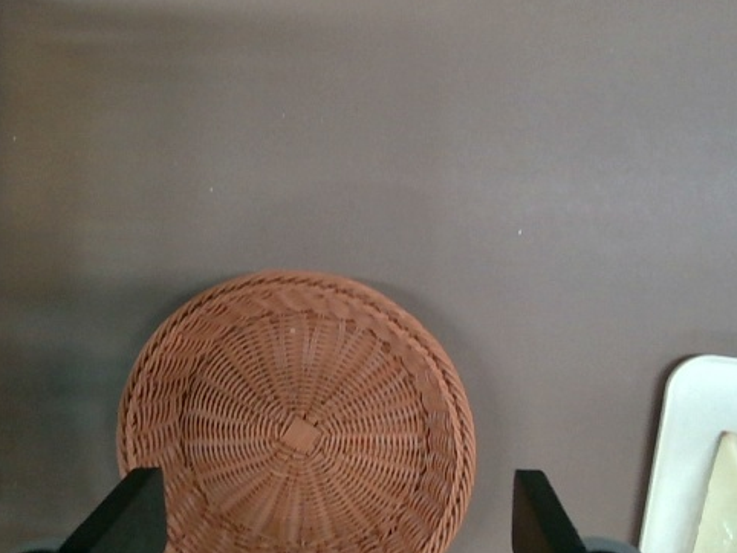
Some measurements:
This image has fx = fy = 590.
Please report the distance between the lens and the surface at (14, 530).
22 inches.
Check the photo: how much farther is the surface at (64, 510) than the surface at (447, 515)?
4 inches.
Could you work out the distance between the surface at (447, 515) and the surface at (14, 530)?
16 inches.
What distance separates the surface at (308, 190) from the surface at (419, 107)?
5 inches.
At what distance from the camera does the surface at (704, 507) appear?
20 inches.
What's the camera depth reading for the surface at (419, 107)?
20 inches.
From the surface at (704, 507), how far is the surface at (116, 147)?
24 inches.
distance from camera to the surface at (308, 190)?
20 inches.
